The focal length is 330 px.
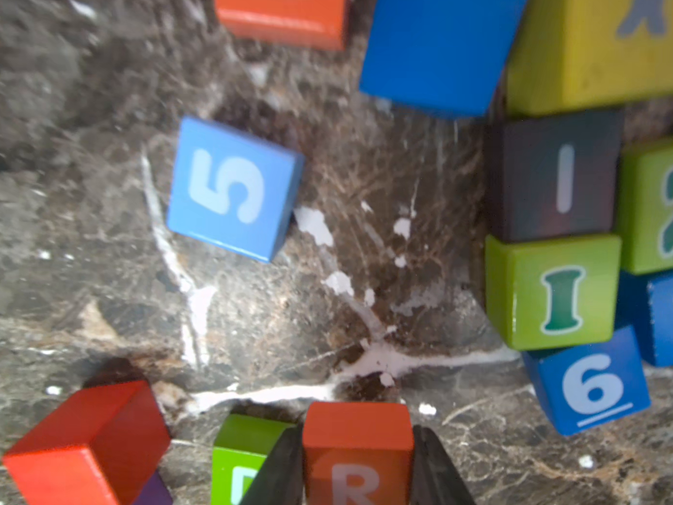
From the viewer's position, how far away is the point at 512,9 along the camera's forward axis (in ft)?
0.20

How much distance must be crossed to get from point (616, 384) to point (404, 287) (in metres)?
0.07

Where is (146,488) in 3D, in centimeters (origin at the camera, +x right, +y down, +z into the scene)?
(-7.4, 8.7, 13.4)

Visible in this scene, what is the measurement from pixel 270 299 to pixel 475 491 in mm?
111

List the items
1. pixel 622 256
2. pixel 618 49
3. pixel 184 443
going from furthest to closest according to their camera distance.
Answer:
1. pixel 184 443
2. pixel 622 256
3. pixel 618 49

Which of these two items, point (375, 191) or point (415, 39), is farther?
point (375, 191)

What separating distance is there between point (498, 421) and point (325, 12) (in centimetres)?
13.5

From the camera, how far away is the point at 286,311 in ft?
0.38

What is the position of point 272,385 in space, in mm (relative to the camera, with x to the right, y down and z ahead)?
(-23, 46, 124)

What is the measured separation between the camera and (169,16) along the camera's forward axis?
0.301 feet

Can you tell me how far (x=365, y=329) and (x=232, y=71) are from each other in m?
0.09

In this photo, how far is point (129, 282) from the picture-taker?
0.381 feet

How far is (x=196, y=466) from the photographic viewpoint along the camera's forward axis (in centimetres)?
13.9

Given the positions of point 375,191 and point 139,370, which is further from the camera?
point 139,370

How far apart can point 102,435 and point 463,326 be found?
120mm

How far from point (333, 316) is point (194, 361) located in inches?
2.14

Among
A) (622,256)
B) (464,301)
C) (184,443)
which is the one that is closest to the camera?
(622,256)

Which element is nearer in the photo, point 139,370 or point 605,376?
point 605,376

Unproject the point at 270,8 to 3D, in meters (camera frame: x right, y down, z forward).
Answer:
(-0.015, -0.053, 0.076)

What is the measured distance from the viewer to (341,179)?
0.10 m

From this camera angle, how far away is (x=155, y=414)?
5.08 inches

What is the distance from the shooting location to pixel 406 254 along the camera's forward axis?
0.344 ft

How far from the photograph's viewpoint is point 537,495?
128 mm
